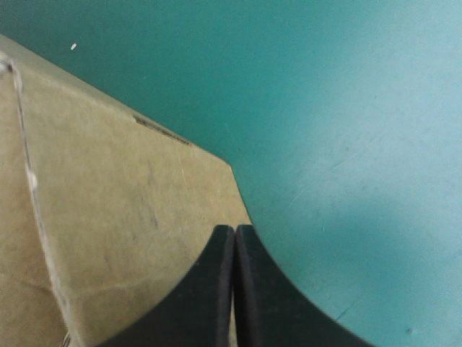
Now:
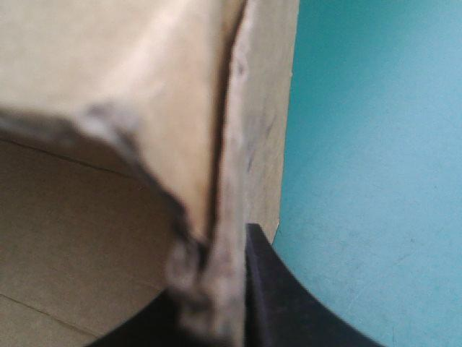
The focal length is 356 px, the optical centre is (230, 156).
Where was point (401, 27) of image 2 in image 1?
out of view
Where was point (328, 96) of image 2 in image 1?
[280, 18]
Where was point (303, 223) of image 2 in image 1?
[254, 148]
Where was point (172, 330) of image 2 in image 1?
on the gripper
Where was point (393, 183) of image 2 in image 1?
[332, 104]
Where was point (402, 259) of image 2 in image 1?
[333, 172]
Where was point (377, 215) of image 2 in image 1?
[316, 136]
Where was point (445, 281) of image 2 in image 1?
[366, 189]
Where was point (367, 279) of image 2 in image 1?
[303, 190]
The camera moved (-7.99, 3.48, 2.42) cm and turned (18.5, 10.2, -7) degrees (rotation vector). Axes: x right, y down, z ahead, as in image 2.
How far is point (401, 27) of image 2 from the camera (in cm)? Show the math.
Match in image 1: out of view, so can't triangulate
Depth ≈ 28.6 cm
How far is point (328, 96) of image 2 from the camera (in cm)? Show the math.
Match in image 1: (280, 18)
Lens distortion: small
Corrected for the turn = (280, 18) rotated by (-18.5, -10.2, 7) degrees = (223, 143)
Disparity in x = 223 - 328 = -105 px
Pixels from centre = 223 - 230 = -7 px
Depth = (focal length · move right - pixels from centre · move ahead) / disparity = (356 · (-7.99) - (-7) · 2.42) / (-105) = (-2844.44 - (-16.94)) / (-105) = -2827.5 / (-105) = 26.9 cm
